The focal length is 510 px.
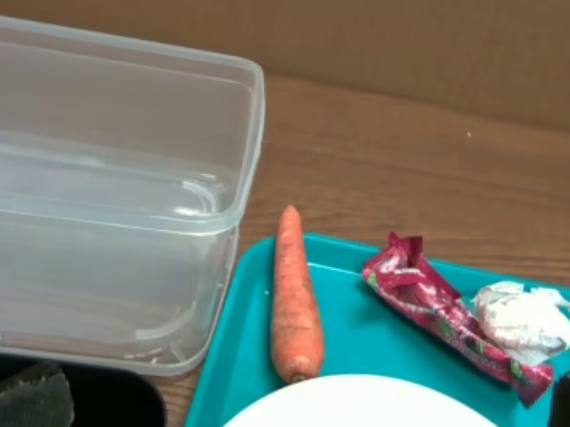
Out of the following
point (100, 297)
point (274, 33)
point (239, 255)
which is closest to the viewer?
point (100, 297)

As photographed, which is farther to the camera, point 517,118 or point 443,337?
point 517,118

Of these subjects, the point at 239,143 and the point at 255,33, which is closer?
the point at 239,143

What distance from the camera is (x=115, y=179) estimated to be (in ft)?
1.27

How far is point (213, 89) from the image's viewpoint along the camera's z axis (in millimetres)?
351

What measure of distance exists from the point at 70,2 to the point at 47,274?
404mm

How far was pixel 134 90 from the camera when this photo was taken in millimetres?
360

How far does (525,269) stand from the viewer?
386mm

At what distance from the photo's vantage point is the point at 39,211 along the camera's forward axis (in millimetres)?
208

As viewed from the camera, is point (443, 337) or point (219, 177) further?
point (219, 177)

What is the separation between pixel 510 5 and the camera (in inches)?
21.06

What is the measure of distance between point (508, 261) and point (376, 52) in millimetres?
304

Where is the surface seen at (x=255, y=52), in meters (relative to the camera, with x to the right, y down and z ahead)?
(-0.034, -0.190, 0.596)

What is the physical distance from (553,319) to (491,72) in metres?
0.38

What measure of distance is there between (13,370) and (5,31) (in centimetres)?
23.2

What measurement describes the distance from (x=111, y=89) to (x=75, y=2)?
29.4cm

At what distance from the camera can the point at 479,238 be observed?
410 mm

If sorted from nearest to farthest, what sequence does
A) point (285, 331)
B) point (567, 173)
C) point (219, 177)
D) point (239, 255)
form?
point (285, 331)
point (239, 255)
point (219, 177)
point (567, 173)

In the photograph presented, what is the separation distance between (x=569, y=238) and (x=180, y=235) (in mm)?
366

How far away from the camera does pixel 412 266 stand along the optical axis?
31.8cm

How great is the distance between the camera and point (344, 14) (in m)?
0.56

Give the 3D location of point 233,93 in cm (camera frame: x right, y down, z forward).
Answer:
(-3.5, -8.2, 34.9)

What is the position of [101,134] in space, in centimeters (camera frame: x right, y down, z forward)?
(-13.7, -6.0, 38.8)
